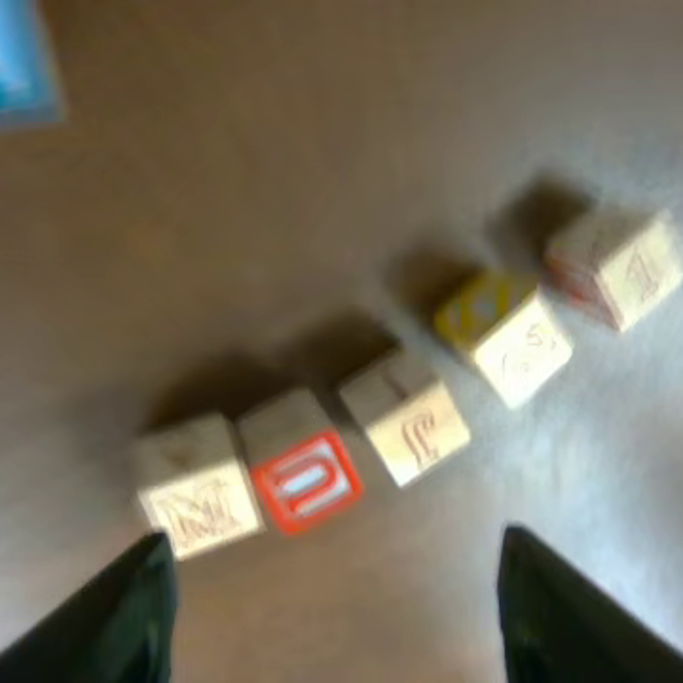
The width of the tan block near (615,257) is 1.6 in.
